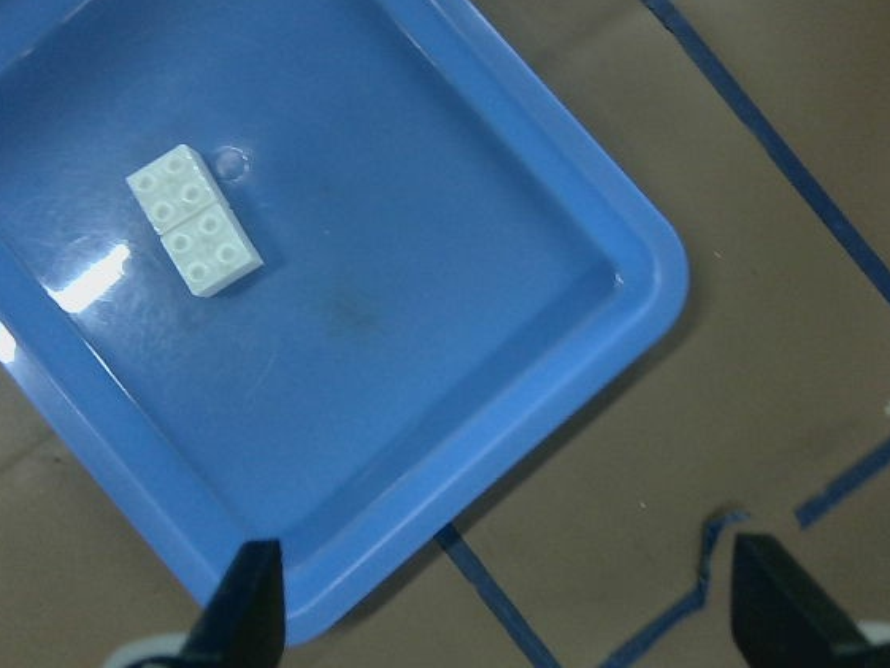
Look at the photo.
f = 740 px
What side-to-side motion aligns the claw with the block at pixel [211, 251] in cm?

13.0 cm to the left

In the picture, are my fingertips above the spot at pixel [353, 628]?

yes

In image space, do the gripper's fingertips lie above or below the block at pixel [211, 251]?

below

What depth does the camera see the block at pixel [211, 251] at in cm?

36.7 cm

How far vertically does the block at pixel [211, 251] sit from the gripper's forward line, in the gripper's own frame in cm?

5.2 cm up

